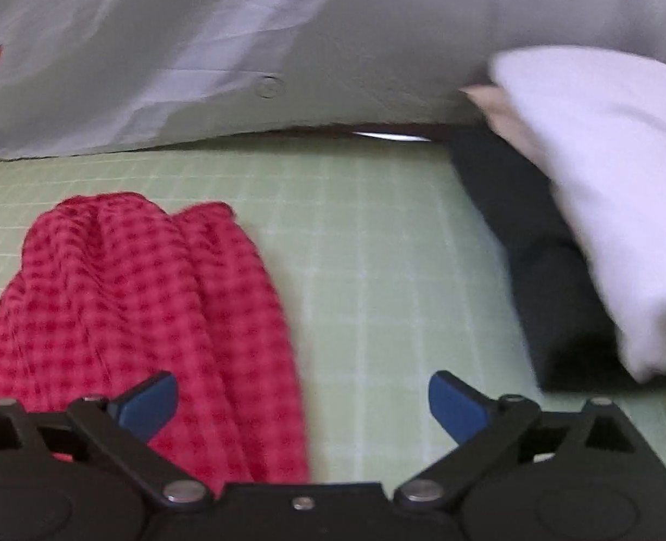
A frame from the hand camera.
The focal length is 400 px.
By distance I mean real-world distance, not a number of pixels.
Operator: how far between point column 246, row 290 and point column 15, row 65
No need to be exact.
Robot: ~50 centimetres.
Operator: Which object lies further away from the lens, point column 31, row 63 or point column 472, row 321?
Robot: Point column 31, row 63.
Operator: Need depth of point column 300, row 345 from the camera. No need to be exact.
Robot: ~26 centimetres.
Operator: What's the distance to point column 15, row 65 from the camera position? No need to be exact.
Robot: ~38 centimetres.
